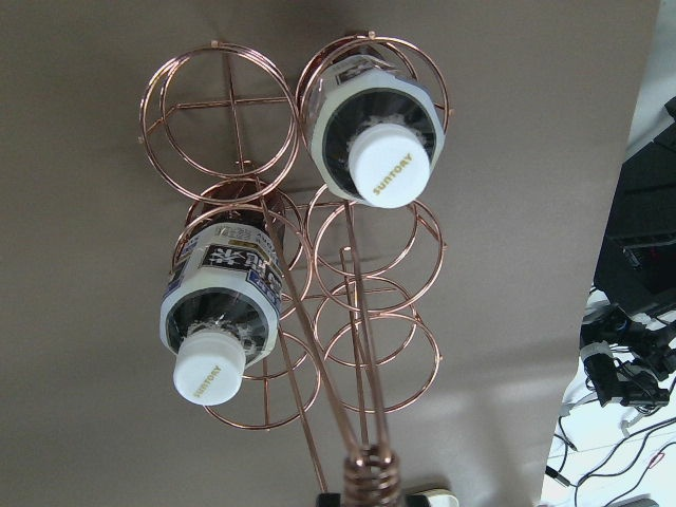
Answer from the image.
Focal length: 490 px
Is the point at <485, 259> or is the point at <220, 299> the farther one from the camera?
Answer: the point at <485, 259>
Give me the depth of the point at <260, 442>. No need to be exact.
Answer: 57 cm
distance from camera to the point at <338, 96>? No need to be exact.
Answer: 24 cm
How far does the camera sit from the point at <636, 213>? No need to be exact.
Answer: 57 cm
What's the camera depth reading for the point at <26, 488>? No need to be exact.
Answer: 55 cm
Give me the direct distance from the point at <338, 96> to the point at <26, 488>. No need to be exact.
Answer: 58 cm
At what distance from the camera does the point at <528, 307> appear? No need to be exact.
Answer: 53 cm
